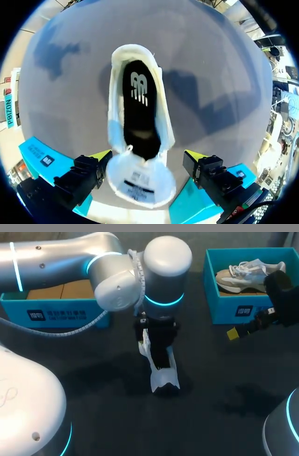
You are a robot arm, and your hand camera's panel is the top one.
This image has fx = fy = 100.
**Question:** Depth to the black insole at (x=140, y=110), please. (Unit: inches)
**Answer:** 6.6

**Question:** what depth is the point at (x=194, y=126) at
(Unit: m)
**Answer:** 0.229

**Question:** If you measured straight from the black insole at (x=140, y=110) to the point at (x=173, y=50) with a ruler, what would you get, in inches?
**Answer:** 6.2

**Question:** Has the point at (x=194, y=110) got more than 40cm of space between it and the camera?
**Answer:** No

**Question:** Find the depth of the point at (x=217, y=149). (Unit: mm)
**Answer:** 251

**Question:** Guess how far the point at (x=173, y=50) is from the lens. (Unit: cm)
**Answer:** 18.6

